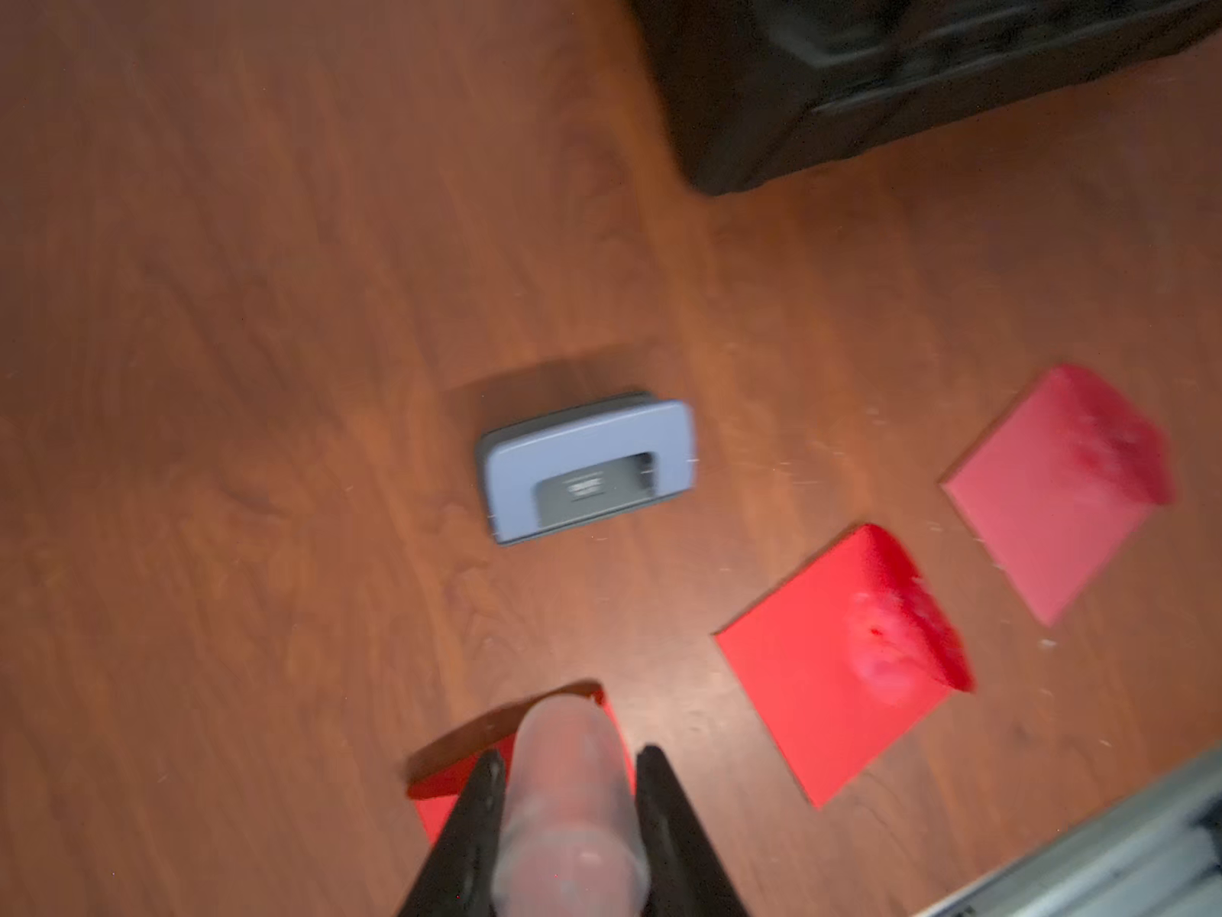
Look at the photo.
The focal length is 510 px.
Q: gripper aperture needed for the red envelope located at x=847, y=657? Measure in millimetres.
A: 116 millimetres
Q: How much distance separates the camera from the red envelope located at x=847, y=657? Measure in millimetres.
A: 308 millimetres
